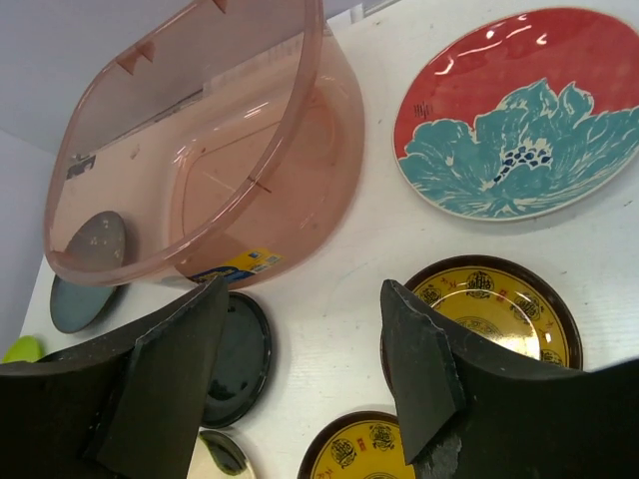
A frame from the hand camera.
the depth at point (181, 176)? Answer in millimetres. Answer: That's 633 millimeters.
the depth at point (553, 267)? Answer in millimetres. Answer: That's 308 millimeters.
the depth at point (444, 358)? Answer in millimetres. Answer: That's 77 millimeters.
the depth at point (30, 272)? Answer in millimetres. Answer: That's 832 millimeters.
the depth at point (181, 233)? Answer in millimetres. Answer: That's 583 millimeters.
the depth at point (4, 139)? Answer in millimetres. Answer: That's 829 millimeters.
